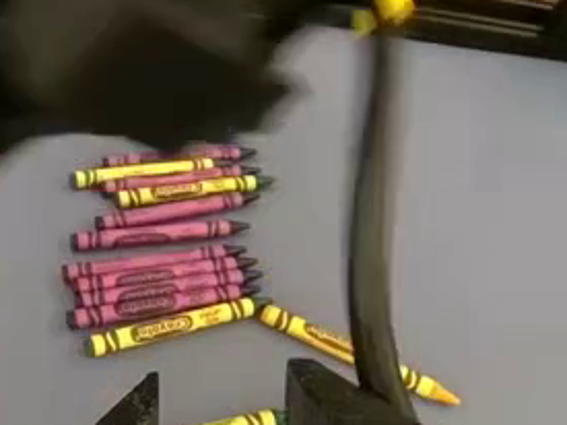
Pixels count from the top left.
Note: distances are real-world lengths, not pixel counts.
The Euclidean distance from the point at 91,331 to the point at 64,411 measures 41 mm.
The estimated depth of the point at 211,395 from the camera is 272 mm.
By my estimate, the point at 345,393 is 89 mm from the camera.
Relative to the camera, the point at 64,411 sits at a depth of 246 mm.
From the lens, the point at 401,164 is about 425 mm away.
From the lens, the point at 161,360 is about 276 mm away.
